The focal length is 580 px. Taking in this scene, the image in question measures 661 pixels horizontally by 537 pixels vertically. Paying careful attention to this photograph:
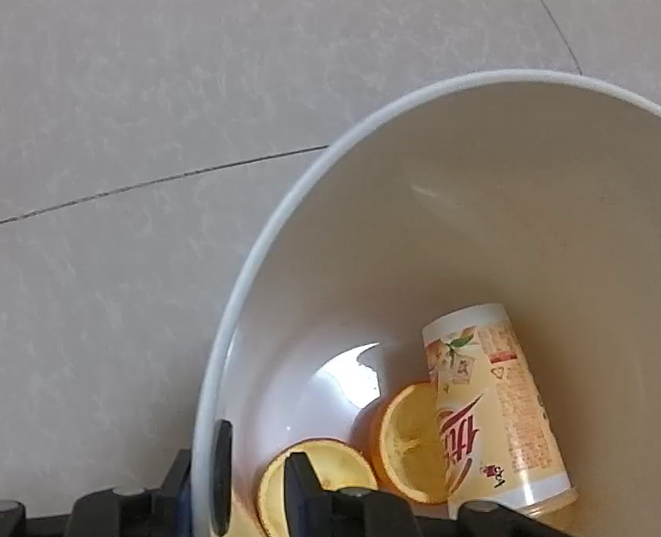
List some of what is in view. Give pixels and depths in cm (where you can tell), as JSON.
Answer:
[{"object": "white bin", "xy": [644, 209], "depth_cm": 19.2}, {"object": "yellow drink cup", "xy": [504, 405]}]

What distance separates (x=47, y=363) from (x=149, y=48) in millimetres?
260

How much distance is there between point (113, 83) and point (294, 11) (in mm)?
161

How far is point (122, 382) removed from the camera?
0.362 m

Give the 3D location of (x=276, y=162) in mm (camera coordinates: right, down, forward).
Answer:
(-38, -77, 417)

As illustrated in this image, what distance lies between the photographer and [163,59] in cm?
43.2

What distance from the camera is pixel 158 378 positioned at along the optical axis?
1.201 ft

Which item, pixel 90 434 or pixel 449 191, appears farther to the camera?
pixel 90 434

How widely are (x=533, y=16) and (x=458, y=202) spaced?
382 mm

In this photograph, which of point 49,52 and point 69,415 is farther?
point 49,52

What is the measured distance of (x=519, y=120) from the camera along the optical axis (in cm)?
17.9

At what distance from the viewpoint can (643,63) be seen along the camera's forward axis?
0.514 metres

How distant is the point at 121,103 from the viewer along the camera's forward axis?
1.369ft

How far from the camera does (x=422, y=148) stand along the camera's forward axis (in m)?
0.180

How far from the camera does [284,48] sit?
44.6cm

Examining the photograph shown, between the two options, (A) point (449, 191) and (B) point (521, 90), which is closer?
(B) point (521, 90)

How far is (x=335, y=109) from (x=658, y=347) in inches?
11.68

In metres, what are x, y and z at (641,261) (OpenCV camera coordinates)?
(0.124, -0.005, 0.208)
